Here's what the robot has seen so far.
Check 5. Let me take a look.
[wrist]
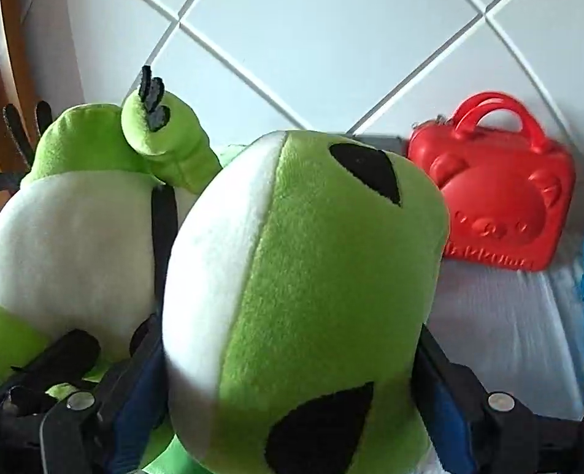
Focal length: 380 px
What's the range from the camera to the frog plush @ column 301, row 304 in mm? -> 85
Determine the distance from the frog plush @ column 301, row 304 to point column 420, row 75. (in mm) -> 677
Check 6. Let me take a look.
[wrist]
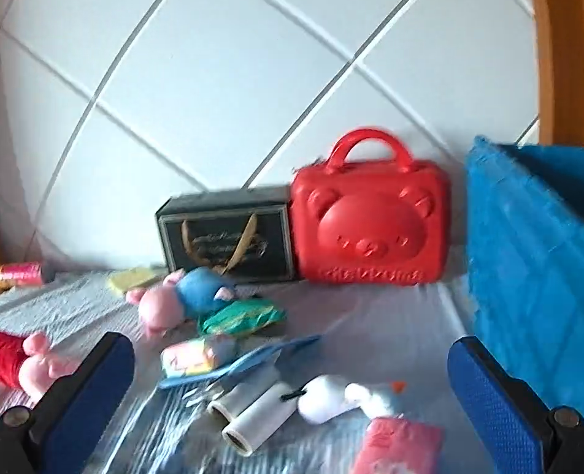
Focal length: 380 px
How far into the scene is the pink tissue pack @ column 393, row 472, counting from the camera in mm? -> 305
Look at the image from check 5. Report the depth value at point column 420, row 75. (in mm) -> 634
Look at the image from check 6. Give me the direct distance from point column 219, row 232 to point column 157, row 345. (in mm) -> 255
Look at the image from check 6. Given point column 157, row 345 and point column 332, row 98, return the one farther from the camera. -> point column 332, row 98
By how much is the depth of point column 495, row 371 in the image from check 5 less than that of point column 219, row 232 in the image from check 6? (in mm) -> 295
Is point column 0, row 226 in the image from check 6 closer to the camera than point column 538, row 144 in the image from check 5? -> no
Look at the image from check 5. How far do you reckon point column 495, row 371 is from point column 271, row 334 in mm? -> 493
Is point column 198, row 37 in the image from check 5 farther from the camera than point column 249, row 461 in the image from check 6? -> yes
